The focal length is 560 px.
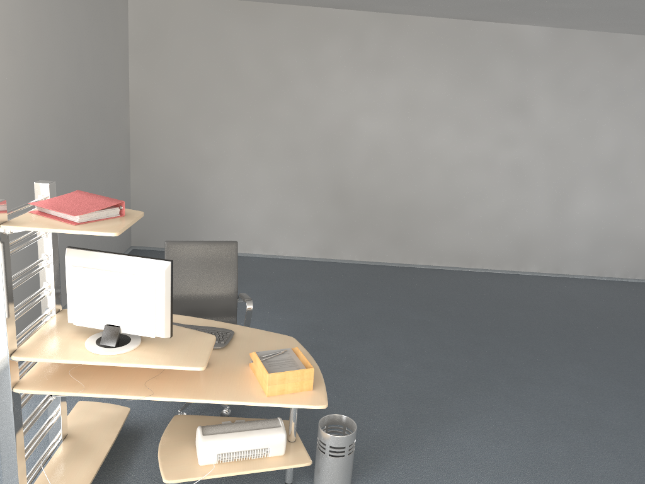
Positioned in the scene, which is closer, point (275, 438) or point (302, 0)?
point (275, 438)

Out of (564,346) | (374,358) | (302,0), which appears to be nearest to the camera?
(374,358)

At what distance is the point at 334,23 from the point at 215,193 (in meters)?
2.44

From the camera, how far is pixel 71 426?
3195 mm

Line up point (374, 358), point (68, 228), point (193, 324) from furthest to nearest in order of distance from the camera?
point (374, 358), point (193, 324), point (68, 228)

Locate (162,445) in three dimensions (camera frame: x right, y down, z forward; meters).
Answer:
(-0.82, 1.04, 2.87)

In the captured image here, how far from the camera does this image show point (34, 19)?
4178 mm

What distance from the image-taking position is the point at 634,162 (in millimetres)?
6894

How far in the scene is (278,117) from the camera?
6.63 metres

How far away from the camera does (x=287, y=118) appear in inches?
261

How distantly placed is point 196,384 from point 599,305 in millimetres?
5227

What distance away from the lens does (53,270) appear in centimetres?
280

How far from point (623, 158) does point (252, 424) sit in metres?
6.05

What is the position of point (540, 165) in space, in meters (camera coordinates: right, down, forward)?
(2.69, -0.94, 6.87)

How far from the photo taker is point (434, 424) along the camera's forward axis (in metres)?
3.74

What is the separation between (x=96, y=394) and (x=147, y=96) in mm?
4823

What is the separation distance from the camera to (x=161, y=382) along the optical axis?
260cm

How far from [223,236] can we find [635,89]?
5290 millimetres

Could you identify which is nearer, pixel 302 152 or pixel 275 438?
pixel 275 438

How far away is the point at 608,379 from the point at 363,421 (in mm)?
2241

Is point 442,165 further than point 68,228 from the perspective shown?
Yes

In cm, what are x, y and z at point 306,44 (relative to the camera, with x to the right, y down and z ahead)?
(-18, -227, 642)

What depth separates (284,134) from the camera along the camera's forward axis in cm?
669
